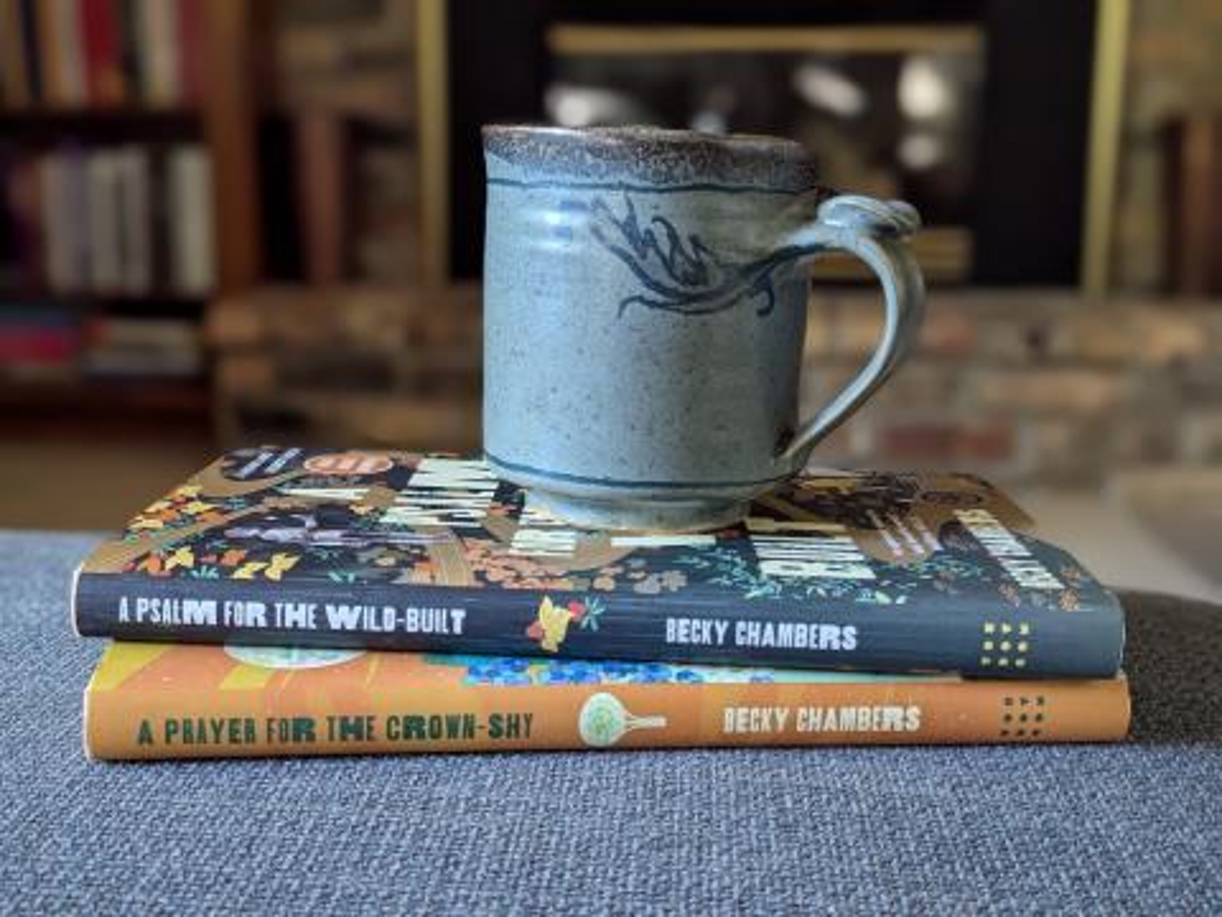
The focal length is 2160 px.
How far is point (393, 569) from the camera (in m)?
0.44
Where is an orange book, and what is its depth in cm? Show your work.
Location: (551, 704)
Opposite edges: (85, 704), (1123, 711)
Span in the image = √((1123 - 85)² + (711 - 704)²) = 1038 px
Actual span ≈ 20.8 cm
Depth = focal length · actual span / span in the image = 2160 · 20.8 / 1038 = 43.3 cm
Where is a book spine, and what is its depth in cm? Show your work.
Location: (602, 627)
Opposite edges: (75, 604), (1121, 643)
Span in the image = √((1121 - 75)² + (643 - 604)²) = 1047 px
Actual span ≈ 21.1 cm
Depth = focal length · actual span / span in the image = 2160 · 21.1 / 1047 = 43.5 cm
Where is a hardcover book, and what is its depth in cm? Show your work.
Location: (594, 587)
Opposite edges: (90, 556), (1113, 602)
Span in the image = √((1113 - 90)² + (602 - 556)²) = 1024 px
Actual span ≈ 21.1 cm
Depth = focal length · actual span / span in the image = 2160 · 21.1 / 1024 = 44.5 cm
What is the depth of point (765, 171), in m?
0.46
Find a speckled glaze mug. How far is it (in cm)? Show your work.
Location: (663, 319)
Opposite edges: (500, 472), (810, 177)
Span in the image = √((810 - 500)² + (472 - 177)²) = 428 px
Actual span ≈ 9.3 cm
Depth = focal length · actual span / span in the image = 2160 · 9.3 / 428 = 46.9 cm
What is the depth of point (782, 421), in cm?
48.5
